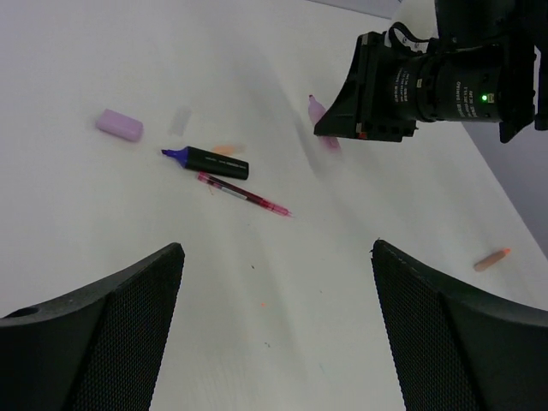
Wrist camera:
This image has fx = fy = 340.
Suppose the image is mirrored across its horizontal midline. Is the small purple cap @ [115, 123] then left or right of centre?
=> left
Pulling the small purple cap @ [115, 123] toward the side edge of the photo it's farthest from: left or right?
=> right
